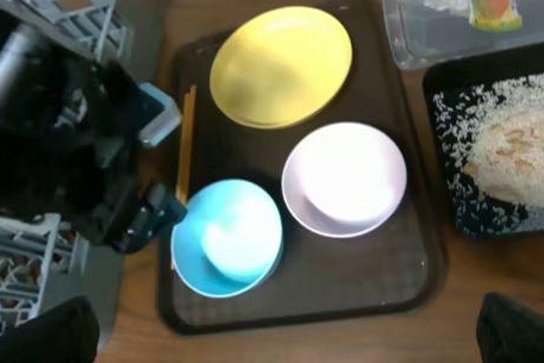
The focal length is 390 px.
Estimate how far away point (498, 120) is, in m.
0.393
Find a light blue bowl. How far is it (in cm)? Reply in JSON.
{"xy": [229, 233], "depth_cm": 43.6}
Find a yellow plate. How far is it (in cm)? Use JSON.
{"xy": [281, 63], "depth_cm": 50.7}
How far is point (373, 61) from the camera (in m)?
0.469
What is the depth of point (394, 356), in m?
0.347
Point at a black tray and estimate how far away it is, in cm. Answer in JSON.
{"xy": [369, 275], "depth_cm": 37.7}
